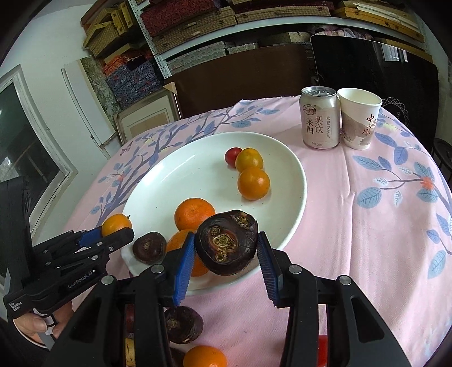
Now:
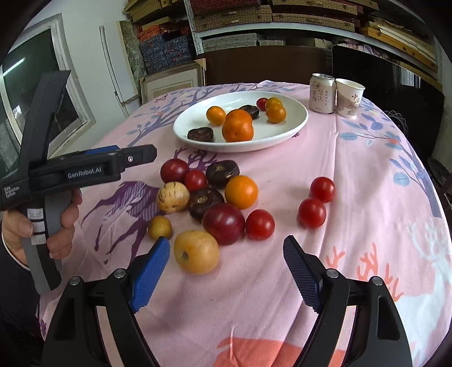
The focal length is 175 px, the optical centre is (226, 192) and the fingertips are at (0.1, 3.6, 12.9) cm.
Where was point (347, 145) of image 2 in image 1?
[368, 220]
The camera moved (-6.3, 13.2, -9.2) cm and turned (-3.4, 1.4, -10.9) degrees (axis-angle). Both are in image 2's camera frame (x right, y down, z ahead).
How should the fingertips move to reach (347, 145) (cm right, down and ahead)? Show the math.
In image 1: (368, 220)
Lens distortion: too large to triangulate
Estimated depth ≈ 24.0 cm
Right of the camera ≈ 20.6 cm
Down from the camera ≈ -8.1 cm
Offset = (right, down, depth) - fingertips = (20.6, -8.1, 24.0) - (0.1, 3.6, 12.9) = (20.5, -11.7, 11.1) cm
Would closing now pinch that exact spot? no
